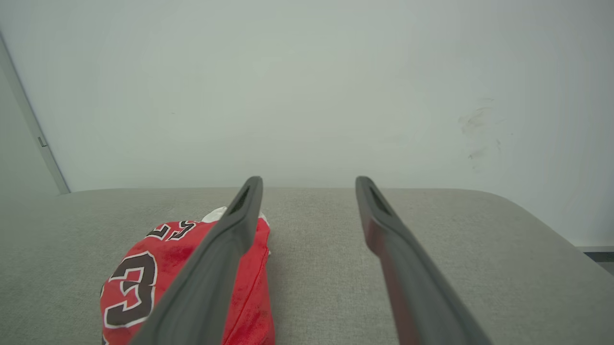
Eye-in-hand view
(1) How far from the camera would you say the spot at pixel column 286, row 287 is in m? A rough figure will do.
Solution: 0.27 m
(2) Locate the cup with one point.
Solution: No cup in view
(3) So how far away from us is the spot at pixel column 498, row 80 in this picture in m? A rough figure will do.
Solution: 0.56 m
